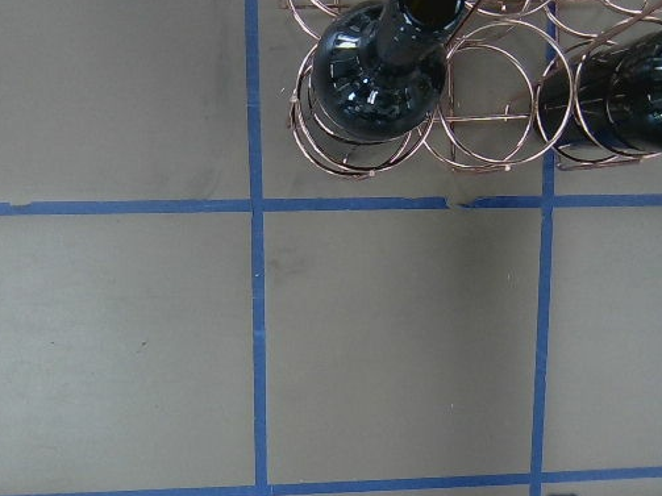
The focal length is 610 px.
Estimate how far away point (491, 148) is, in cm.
48.5
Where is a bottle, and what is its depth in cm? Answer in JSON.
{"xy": [378, 61], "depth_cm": 28.1}
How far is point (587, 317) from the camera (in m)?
0.510
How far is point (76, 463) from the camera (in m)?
0.498
